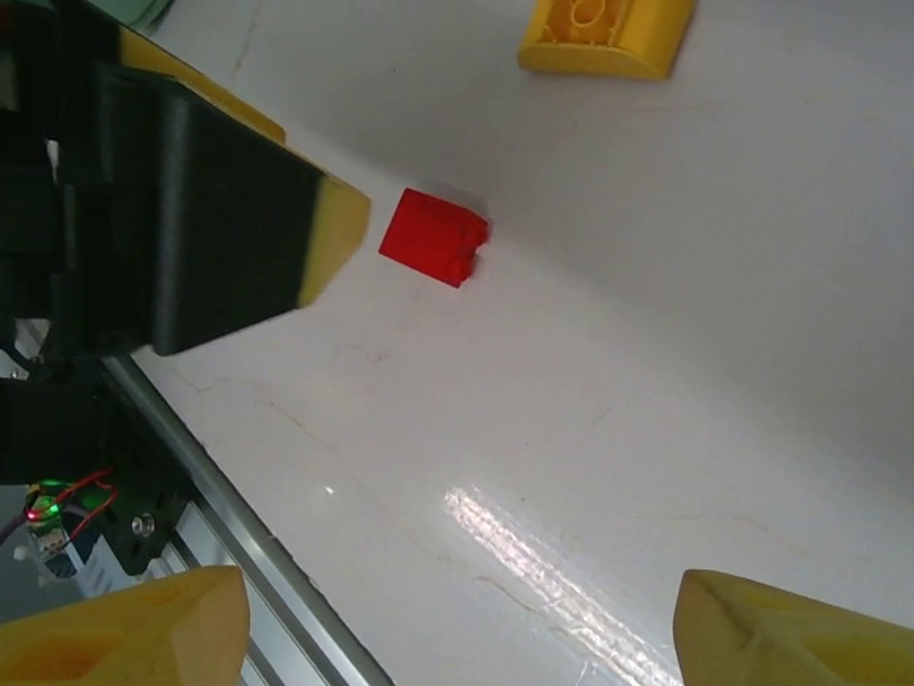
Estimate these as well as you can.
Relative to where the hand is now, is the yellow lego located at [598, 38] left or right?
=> Aligning the TCP with the yellow lego located at [598, 38] requires a shift to the right.
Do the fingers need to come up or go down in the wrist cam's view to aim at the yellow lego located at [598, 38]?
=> In the camera picture, the vertical way to aim at the yellow lego located at [598, 38] is up.
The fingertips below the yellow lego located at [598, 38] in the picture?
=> Yes.
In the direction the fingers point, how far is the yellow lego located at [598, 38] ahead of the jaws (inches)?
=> The along-axis distance from the fingertips to the yellow lego located at [598, 38] works out to 7.6 inches.
